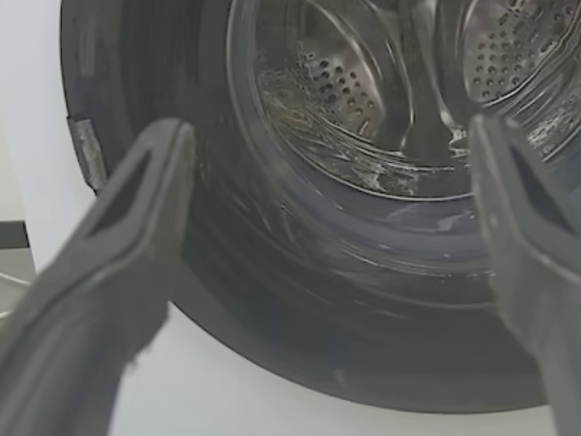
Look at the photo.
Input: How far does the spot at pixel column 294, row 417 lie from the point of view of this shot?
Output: The spot at pixel column 294, row 417 sits about 599 millimeters away.
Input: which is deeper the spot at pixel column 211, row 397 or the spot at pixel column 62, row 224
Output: Looks like the spot at pixel column 211, row 397.
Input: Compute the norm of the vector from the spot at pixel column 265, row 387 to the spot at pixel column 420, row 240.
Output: About 169 millimeters, straight-line.
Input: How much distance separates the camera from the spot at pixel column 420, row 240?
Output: Its depth is about 537 millimeters.
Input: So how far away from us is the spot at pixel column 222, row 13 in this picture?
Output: Somewhere near 439 millimeters.
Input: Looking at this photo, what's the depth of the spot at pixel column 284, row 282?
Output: 506 millimeters.
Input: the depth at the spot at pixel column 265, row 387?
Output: The depth is 585 millimeters.
